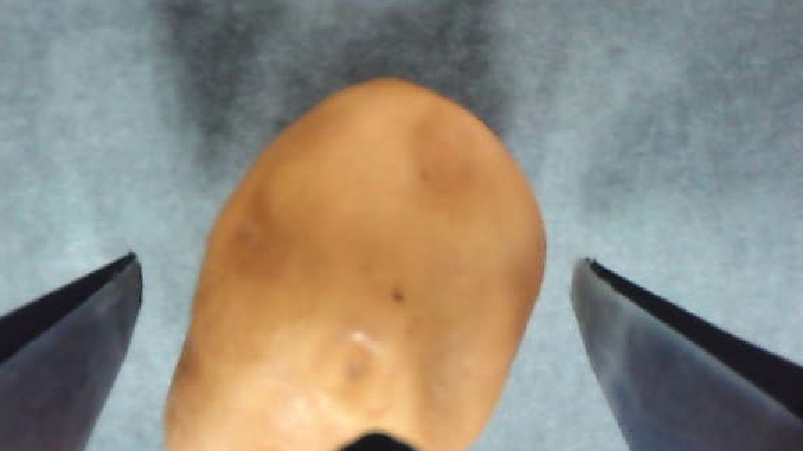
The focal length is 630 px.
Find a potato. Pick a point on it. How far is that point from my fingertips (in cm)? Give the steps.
Where the fingertips would meet: at (368, 270), depth ~ 13.4 cm
Potato: at (365, 279), depth ~ 10.4 cm
Ahead = object depth - fingertip depth = 10.4 - 13.4 = -3.0 cm
Right of the fingertips ~ 0.0 cm
Down from the fingertips ~ -0.4 cm
Straight-line distance = sqrt(ahead**2 + right**2 + down**2) = sqrt((-3.0)**2 + 0.0**2 + (-0.4)**2) = 3.0 cm
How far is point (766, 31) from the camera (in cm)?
13.6
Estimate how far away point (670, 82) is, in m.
0.14
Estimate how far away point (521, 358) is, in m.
0.17
